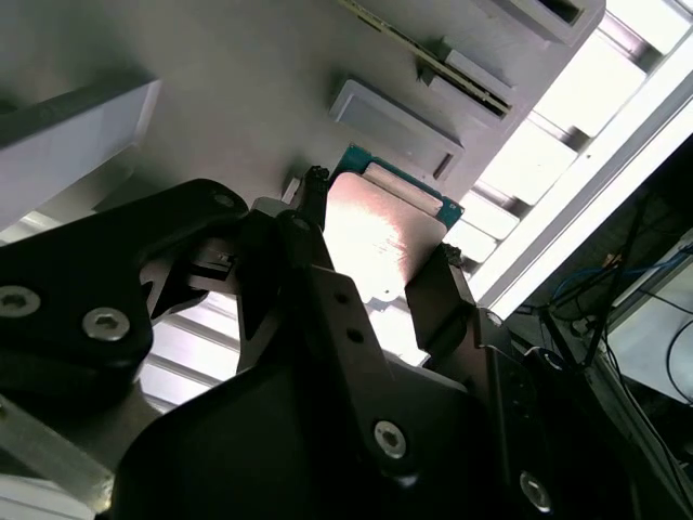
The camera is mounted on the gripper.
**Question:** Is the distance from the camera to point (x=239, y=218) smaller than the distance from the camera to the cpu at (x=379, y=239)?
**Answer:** yes

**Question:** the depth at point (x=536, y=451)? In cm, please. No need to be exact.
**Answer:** 7 cm

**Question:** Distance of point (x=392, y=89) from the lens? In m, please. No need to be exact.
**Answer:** 0.18 m

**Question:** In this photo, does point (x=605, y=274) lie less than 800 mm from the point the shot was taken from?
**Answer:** no

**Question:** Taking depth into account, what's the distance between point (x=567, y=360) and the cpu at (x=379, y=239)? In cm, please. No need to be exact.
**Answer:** 101 cm

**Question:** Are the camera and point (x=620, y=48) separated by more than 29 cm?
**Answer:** no

